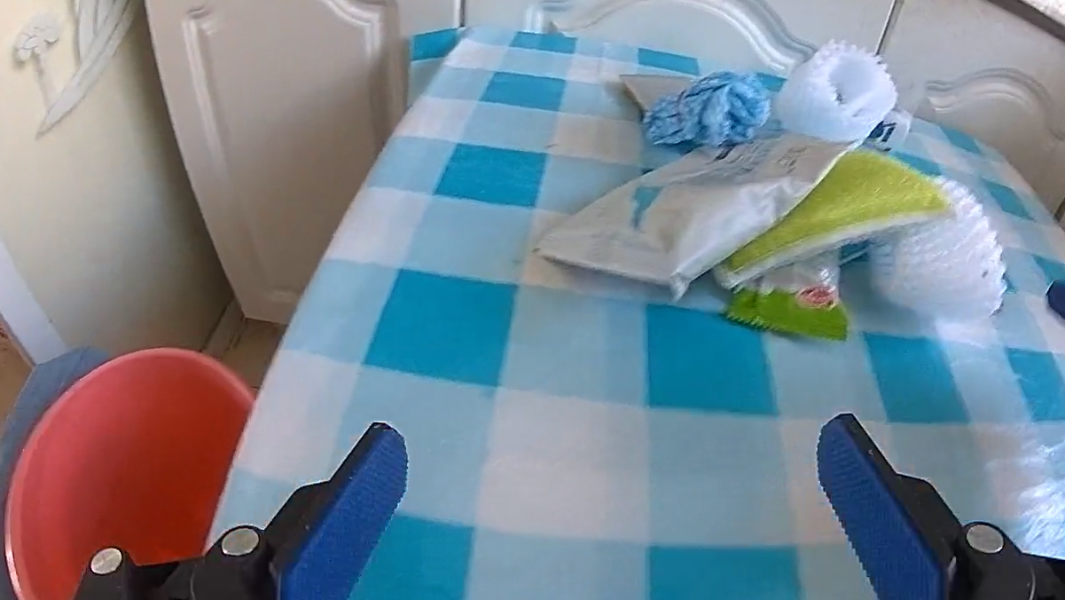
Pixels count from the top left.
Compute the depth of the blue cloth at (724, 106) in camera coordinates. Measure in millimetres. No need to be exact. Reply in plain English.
It's about 273 millimetres away.
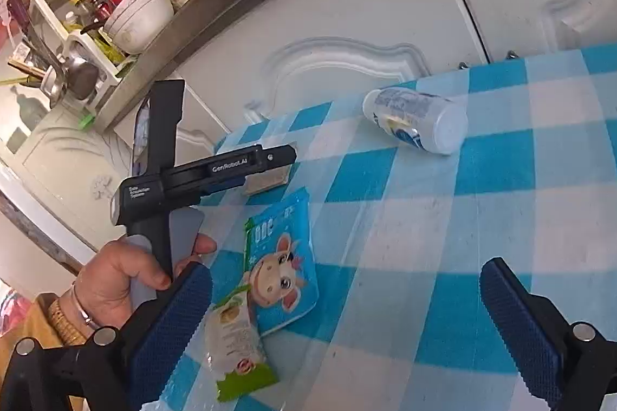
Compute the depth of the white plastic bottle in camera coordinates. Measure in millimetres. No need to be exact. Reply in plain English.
It's about 227 millimetres away.
